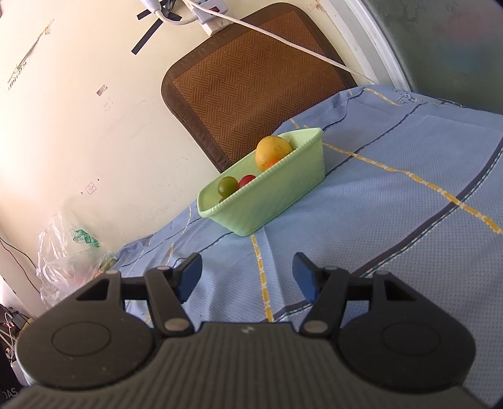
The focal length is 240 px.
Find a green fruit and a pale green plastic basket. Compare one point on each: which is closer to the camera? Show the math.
Green fruit: pixel (228, 185), depth ≈ 29.1 cm
Pale green plastic basket: pixel (276, 188), depth ≈ 24.2 cm
Compare the depths: 24.2 < 29.1
Answer: pale green plastic basket
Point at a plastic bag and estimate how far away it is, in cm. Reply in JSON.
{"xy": [72, 257], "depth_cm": 49.3}
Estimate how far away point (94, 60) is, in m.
0.41
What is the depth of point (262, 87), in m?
0.45
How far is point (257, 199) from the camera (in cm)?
24.1
